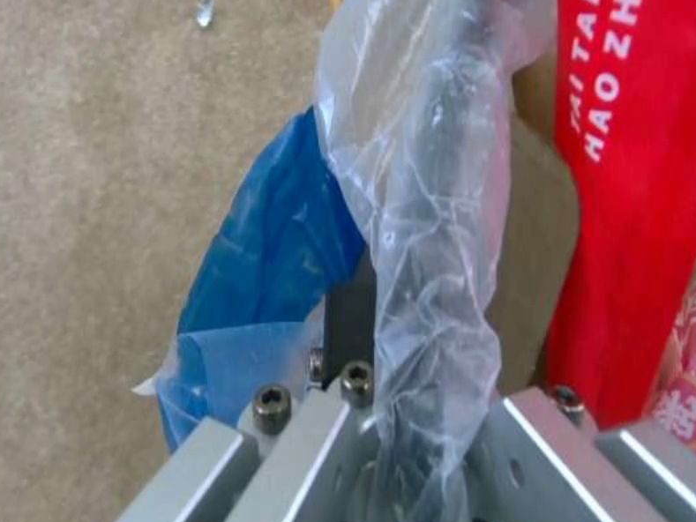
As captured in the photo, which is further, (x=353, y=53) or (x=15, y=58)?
(x=15, y=58)

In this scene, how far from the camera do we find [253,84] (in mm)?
518

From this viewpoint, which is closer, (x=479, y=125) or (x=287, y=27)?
(x=479, y=125)

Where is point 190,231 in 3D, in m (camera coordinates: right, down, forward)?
(-0.163, -0.023, 0.443)

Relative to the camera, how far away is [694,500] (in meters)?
0.067

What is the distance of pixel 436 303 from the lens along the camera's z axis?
0.314 feet

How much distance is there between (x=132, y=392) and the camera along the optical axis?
0.383m

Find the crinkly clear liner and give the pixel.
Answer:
(433,220)

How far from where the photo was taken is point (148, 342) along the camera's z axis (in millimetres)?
400

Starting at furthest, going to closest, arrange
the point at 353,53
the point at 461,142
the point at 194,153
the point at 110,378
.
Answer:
the point at 194,153 → the point at 110,378 → the point at 353,53 → the point at 461,142

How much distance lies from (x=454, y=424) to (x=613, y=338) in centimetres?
4.9

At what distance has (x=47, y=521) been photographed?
0.341 meters

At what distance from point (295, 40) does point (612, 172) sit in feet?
1.686

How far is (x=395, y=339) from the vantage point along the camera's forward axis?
0.313ft

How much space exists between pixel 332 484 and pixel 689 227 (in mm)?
79

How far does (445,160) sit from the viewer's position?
0.101 m

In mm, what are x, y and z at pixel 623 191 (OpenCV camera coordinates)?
(58, -11, 92)

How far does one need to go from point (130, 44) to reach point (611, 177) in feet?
1.806
